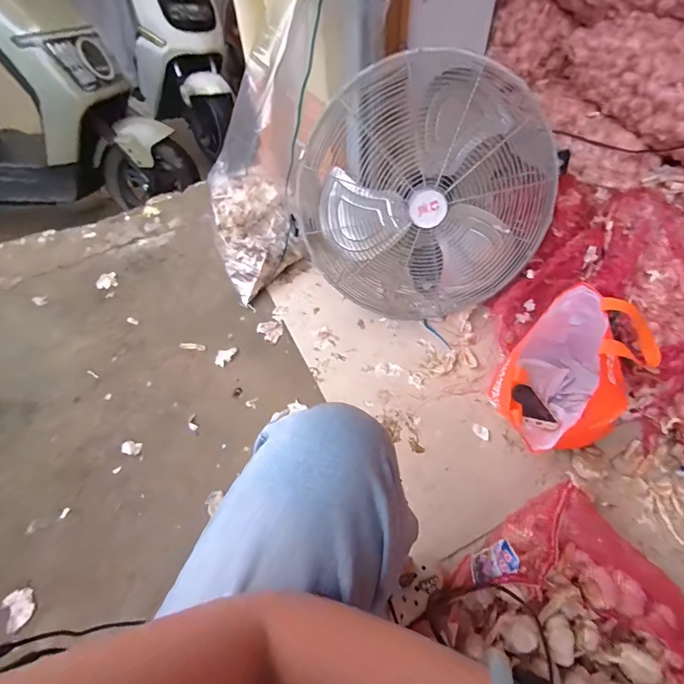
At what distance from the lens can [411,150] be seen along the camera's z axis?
82.0 centimetres

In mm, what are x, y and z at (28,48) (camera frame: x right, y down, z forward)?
(-1010, -945, 1287)

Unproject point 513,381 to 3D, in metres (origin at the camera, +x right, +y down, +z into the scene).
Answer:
(0.288, 0.067, 0.673)

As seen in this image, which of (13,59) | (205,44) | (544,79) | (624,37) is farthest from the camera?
(205,44)

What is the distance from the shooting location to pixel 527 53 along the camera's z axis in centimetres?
104.2

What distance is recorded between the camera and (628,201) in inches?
34.79

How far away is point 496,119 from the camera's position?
0.82 metres

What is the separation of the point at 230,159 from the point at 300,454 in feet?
2.99

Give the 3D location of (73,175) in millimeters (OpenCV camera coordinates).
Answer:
(-1041, -647, 1553)

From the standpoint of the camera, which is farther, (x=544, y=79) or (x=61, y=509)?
(x=544, y=79)

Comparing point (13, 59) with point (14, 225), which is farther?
point (14, 225)

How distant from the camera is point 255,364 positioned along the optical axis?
0.97 m

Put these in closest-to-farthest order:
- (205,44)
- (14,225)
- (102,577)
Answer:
(102,577) → (14,225) → (205,44)

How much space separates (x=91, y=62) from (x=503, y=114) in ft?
4.69

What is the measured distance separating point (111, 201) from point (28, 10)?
26.70 inches

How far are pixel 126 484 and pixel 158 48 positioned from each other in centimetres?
186.8

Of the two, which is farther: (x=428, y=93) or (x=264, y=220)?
(x=264, y=220)

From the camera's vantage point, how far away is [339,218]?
869mm

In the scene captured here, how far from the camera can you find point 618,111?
91.2cm

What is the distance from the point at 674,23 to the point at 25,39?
1.73 metres

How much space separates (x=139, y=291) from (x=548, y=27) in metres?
1.29

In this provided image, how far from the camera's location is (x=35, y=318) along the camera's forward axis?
109.7 centimetres

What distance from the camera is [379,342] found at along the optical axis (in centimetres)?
97.9
